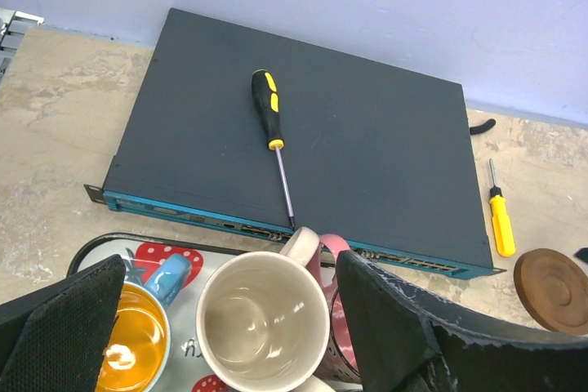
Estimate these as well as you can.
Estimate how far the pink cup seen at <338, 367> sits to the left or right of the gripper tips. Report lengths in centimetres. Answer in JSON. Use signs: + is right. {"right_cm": 7.3}
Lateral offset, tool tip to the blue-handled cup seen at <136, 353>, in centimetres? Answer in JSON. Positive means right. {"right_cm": -7.1}
